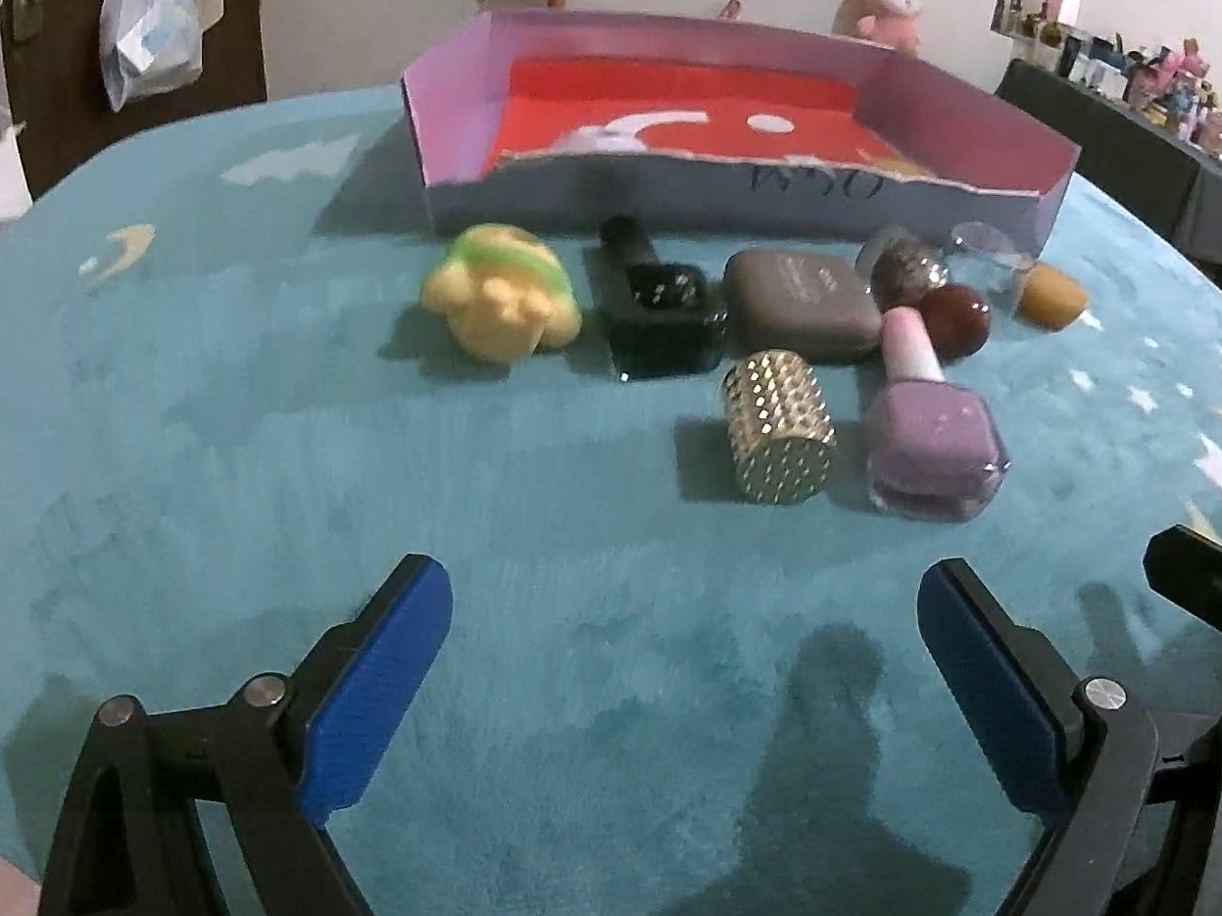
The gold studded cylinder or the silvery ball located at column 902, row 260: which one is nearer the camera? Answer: the gold studded cylinder
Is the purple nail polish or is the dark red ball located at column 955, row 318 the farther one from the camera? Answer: the dark red ball
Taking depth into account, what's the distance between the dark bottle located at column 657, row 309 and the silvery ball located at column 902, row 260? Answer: approx. 9.9 centimeters
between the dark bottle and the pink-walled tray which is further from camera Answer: the pink-walled tray
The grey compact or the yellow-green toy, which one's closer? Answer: the yellow-green toy
